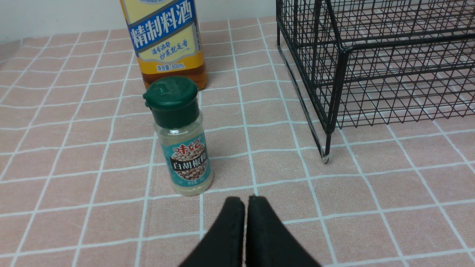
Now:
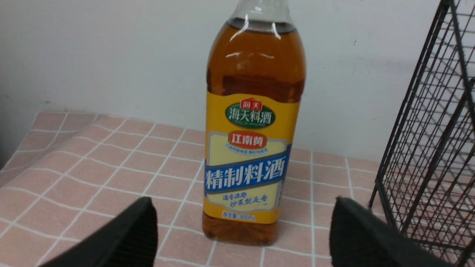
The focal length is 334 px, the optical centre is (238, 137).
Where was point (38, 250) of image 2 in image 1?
[14, 138]
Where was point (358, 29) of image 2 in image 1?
out of view
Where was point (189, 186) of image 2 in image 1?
[127, 69]
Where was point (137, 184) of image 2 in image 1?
[81, 79]
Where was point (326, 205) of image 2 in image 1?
[245, 54]
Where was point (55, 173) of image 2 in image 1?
[3, 87]
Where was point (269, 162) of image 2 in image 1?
[178, 6]
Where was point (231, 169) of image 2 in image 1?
[149, 21]
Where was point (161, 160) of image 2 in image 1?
[96, 57]
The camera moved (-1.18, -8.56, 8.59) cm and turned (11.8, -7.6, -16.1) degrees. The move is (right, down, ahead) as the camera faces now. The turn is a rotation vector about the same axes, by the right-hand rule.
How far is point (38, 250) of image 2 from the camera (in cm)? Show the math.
Same point in image 1: (14, 138)
Lens distortion: small
With the camera's turn undone = (14, 138) rotated by (-11.8, 7.6, 16.1) degrees = (71, 152)
Shift in y = 152 - 250 = -98 px
Pixels from centre = 152 - 137 = 15 px
Depth = (focal length * move down - pixels from centre * move ahead) / shift = (334 * (-8.56) - 15 * 8.59) / (-98) = (-2859.04 - 128.85) / (-98) = -2987.89 / (-98) = 30.5 cm
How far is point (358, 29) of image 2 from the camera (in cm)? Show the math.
Same point in image 1: out of view, so can't triangulate
Depth ~ 40.1 cm
